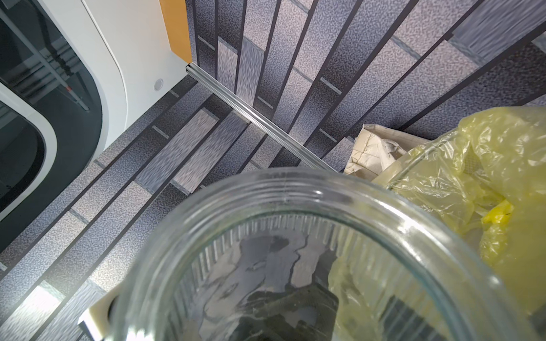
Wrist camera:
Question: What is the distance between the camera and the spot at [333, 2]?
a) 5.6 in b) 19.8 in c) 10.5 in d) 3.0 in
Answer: b

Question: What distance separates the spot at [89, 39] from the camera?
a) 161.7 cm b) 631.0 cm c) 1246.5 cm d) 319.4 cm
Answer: a

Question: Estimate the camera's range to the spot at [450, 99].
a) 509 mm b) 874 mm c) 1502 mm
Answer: a

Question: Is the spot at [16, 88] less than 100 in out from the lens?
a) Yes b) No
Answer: a

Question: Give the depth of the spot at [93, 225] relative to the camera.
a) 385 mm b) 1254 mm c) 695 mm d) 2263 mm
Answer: c

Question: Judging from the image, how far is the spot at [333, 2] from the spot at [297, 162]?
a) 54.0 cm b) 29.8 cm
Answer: a

